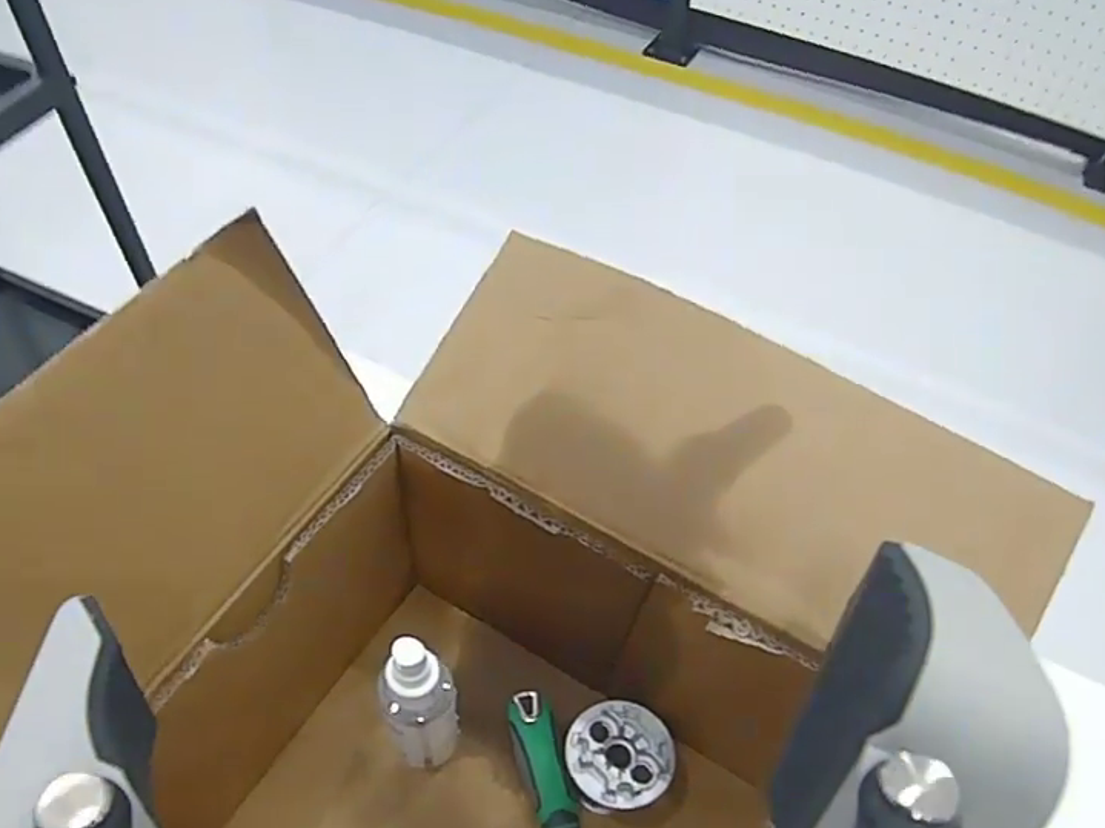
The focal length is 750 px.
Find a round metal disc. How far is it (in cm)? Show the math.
Pixel: (621, 773)
Endpoints: (620, 699), (620, 811)
Size in the image = 811 - 699 = 112 px
True size ≈ 5.6 cm
Depth = focal length · true size / size in the image = 750 · 5.6 / 112 = 37.5 cm
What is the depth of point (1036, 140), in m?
1.909
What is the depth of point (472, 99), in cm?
194.8
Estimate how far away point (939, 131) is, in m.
1.982
